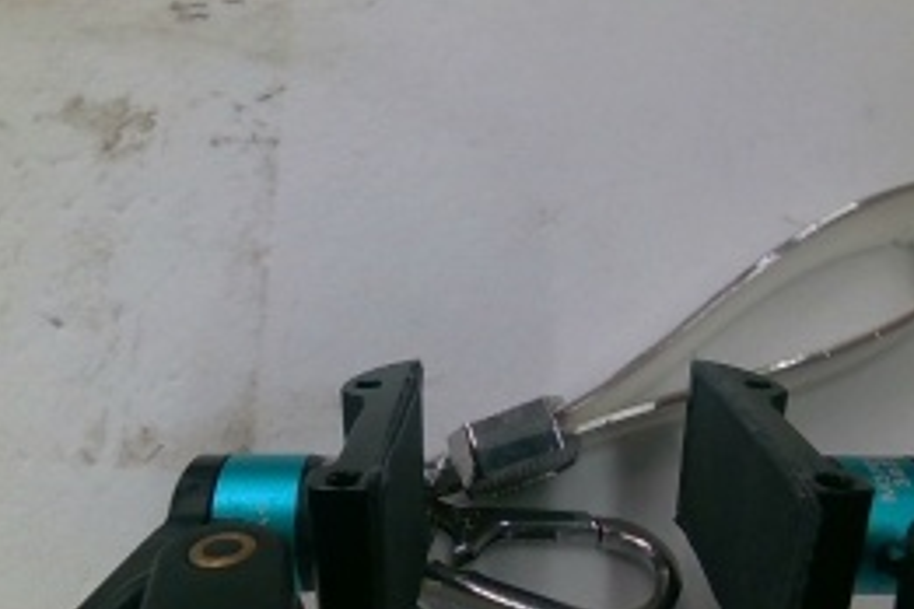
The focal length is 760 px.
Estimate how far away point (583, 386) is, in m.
0.128
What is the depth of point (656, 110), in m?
0.145
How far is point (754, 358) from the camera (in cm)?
12.7
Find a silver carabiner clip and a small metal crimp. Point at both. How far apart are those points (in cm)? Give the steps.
Silver carabiner clip: at (555, 582), depth ≈ 11.8 cm
Small metal crimp: at (509, 446), depth ≈ 11.9 cm
Difference in the image plane ≈ 2.2 cm
Depth difference = 11.9 − 11.8 = 0.1 cm
Distance = √(difference in the image plane² + depth difference²) = √(2.2² + 0.1²) = 2.2 cm
